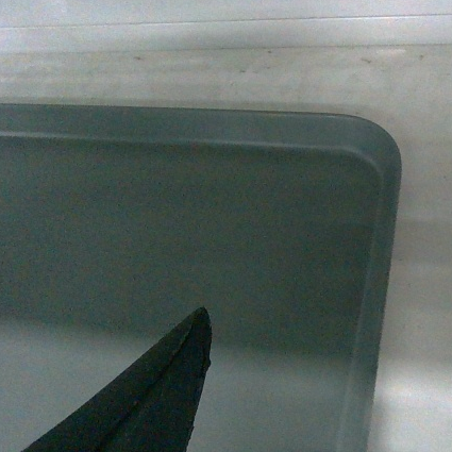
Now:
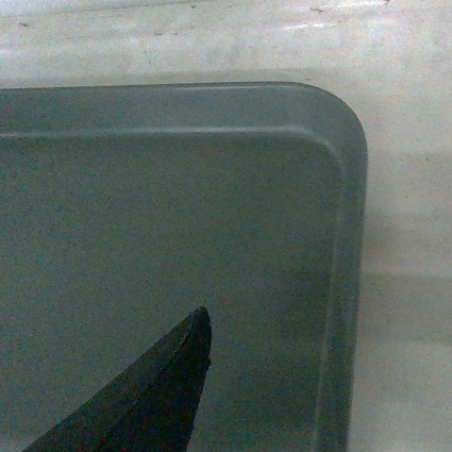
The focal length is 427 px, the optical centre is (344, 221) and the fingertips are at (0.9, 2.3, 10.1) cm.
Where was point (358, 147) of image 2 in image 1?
[394, 165]
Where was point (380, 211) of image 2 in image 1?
[405, 215]
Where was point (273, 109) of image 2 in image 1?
[333, 133]
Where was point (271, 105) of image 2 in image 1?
[332, 131]
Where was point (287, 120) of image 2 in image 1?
[342, 142]
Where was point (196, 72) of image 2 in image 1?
[271, 102]
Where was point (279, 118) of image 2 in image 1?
[336, 140]
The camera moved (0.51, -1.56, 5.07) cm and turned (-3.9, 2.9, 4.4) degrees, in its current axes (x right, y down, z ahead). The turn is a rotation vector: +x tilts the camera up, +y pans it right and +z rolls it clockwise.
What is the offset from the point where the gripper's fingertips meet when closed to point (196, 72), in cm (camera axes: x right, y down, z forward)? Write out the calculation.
In image 1: (271, 102)
Lens distortion: small
Corrected for the turn = (271, 102) rotated by (3.9, -2.9, -4.4) degrees = (236, 76)
Parallax in x = 236 - 196 = 40 px
Pixels from centre = 236 - 344 = -108 px
Depth = (focal length * move right - pixels from centre * move ahead) / parallax = (427 * 0.51 - (-108) * 5.07) / 40 = (217.77 - (-547.56)) / 40 = 765.33 / 40 = 19.1 cm
Right of the camera = (x - centre x) * depth / focal length = (196 - 344) * 19.1 / 427 = -6.6 cm
Down from the camera = (y - centre y) * depth / focal length = (72 - 221) * 19.1 / 427 = -6.7 cm
Offset = (right, down, depth) - fingertips = (-6.6, -6.7, 19.1) - (0.9, 2.3, 10.1) = (-7.5, -9.0, 9.0) cm
Would the fingertips close on that exact spot? no
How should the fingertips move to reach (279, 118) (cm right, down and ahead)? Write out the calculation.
In image 1: (336, 140)
Lens distortion: small
Corrected for the turn = (336, 140) rotated by (3.9, -2.9, -4.4) degrees = (307, 111)
Parallax in x = 307 - 279 = 28 px
Pixels from centre = 307 - 344 = -37 px
Depth = (focal length * move right - pixels from centre * move ahead) / parallax = (427 * 0.51 - (-37) * 5.07) / 28 = (217.77 - (-187.59)) / 28 = 405.36 / 28 = 14.5 cm
Right of the camera = (x - centre x) * depth / focal length = (279 - 344) * 14.5 / 427 = -2.2 cm
Down from the camera = (y - centre y) * depth / focal length = (118 - 221) * 14.5 / 427 = -3.5 cm
Offset = (right, down, depth) - fingertips = (-2.2, -3.5, 14.5) - (0.9, 2.3, 10.1) = (-3.1, -5.8, 4.4) cm
Would the fingertips close on that exact spot? no
